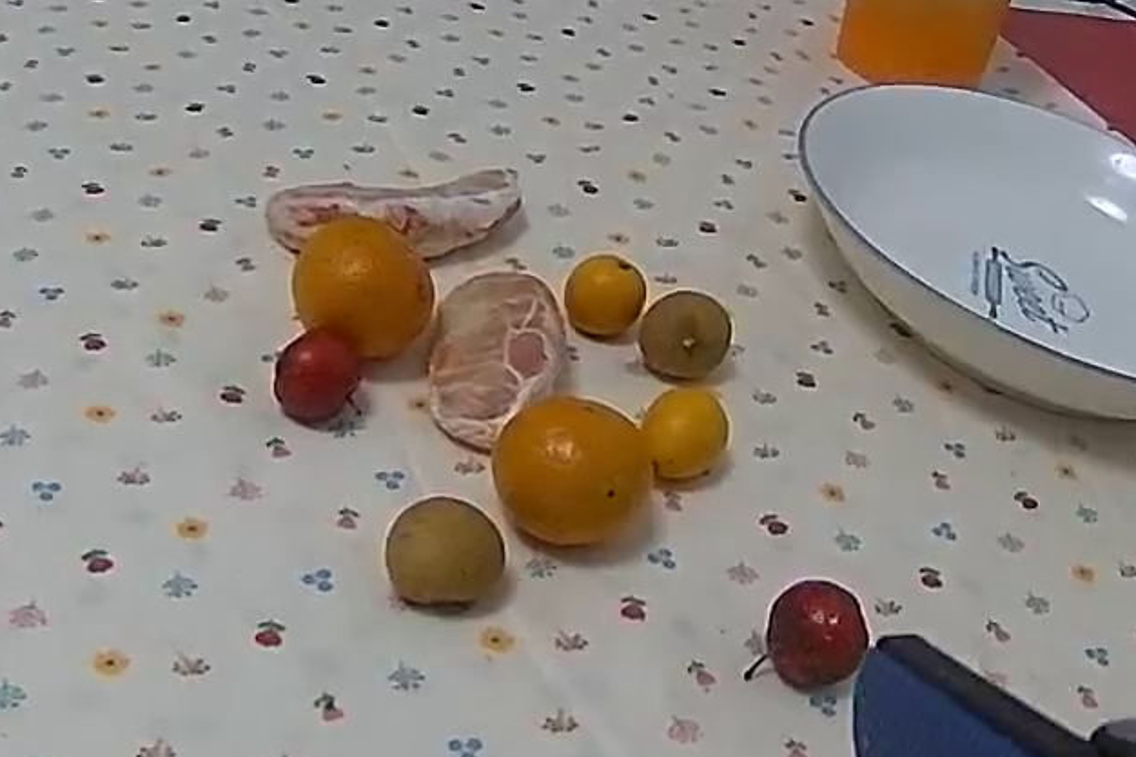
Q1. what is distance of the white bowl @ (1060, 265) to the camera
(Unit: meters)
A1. Around 0.483 m

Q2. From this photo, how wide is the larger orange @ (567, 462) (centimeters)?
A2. Around 3.9 cm

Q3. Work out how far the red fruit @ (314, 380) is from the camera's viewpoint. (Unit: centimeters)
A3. Around 35.5 cm

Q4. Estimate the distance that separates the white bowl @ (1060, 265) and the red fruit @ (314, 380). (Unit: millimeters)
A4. Around 307 mm

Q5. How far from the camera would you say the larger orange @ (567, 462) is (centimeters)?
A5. Around 32.1 cm

